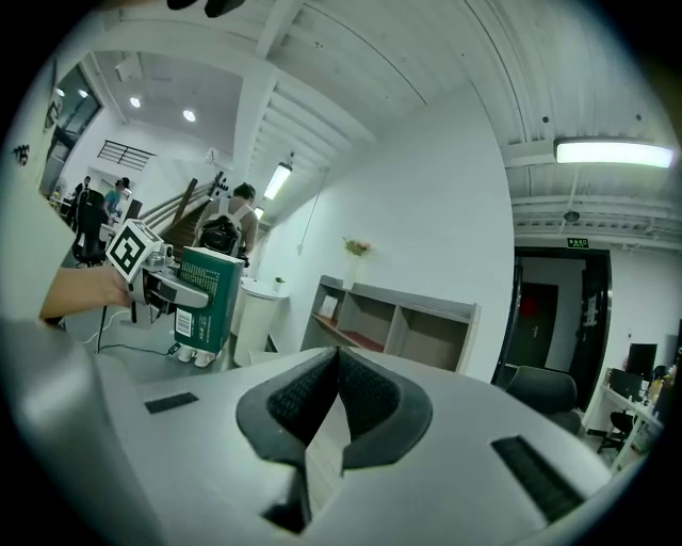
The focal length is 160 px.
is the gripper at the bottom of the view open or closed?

closed, the tips are together

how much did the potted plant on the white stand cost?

can't tell from the photo

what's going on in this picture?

it's a fisheye view from a gripper in a bright white office-like room, with a hand-worn gripper holding a green book on the left, a low shelf by the wall, and a few people in the background.

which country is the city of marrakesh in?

marrakesh is in morocco.

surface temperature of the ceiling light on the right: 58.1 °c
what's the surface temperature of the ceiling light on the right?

58.1 °c

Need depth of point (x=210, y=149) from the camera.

12.7 feet from the camera.

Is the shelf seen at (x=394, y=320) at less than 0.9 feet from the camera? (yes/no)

no

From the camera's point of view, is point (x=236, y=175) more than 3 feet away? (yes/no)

yes

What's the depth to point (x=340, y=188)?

Depth: 5.2 feet.

